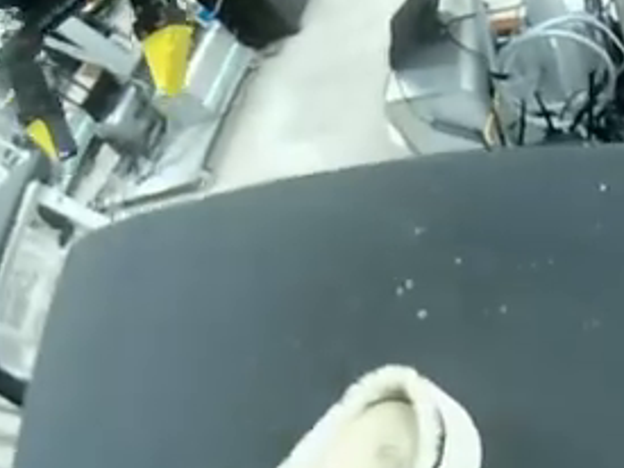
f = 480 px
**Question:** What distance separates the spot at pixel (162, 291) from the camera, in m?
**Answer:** 0.456 metres

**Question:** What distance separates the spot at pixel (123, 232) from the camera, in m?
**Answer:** 0.571 metres

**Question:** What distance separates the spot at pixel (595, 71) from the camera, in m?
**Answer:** 0.887 metres

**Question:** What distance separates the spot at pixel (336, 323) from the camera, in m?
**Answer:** 0.316 metres

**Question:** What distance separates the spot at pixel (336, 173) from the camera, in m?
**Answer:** 0.388 metres

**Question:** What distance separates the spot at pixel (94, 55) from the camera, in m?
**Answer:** 1.894 metres

